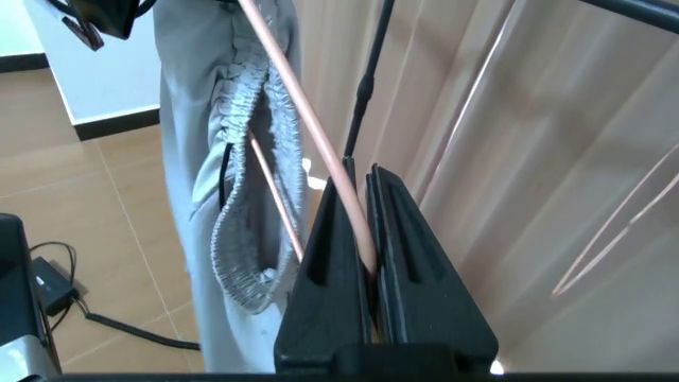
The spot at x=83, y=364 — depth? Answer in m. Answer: 0.987 m
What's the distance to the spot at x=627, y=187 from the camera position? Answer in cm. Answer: 65.8 cm
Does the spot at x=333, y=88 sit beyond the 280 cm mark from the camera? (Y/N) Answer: N
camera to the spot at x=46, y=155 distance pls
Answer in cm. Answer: 153.0 cm
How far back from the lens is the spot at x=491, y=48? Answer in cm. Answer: 72.5 cm
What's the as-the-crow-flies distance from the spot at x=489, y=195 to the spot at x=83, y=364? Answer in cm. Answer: 123.5 cm
